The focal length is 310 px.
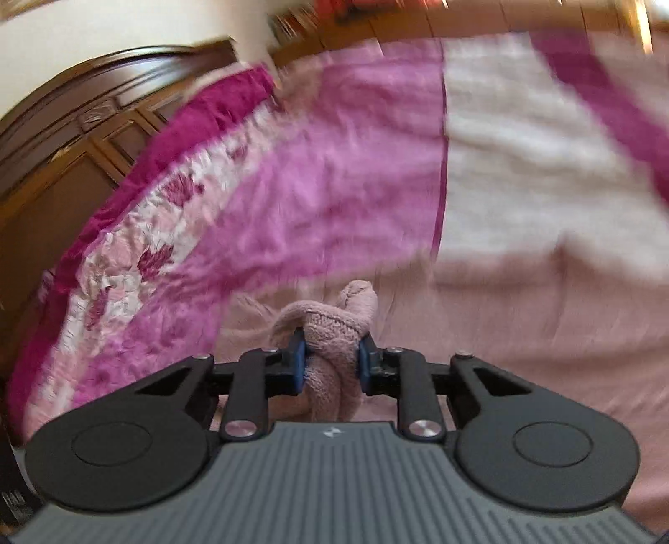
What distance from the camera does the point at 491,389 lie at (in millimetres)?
73

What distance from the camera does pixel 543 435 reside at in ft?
0.149

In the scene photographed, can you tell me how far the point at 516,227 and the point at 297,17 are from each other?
2.574m

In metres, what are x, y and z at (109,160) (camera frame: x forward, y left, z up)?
(0.859, 0.797, 0.357)

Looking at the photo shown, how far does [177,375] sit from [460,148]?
1.548 ft

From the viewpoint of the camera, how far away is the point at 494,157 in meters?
0.382

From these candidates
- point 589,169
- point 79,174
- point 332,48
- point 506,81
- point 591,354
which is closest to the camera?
point 591,354

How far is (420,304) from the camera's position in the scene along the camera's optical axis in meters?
0.260

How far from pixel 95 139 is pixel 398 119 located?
104.0 centimetres

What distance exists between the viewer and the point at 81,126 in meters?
0.816

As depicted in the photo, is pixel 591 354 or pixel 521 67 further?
pixel 521 67

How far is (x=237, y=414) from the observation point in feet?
0.200

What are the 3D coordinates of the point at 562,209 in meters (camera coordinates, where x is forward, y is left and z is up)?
(0.275, -0.252, 0.057)

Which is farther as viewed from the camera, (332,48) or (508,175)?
(332,48)

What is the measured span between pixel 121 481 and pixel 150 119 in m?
1.371

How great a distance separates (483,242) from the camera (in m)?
0.294

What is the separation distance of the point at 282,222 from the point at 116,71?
1252mm

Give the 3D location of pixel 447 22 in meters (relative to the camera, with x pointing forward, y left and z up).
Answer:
(1.527, -0.753, 1.583)

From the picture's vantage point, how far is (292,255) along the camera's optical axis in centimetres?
37.7

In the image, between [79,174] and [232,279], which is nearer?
[232,279]

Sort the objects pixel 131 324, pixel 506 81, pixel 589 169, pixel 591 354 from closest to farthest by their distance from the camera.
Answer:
pixel 591 354
pixel 589 169
pixel 131 324
pixel 506 81

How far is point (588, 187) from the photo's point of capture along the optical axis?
0.277m

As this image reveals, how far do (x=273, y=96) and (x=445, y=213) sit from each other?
104.1cm
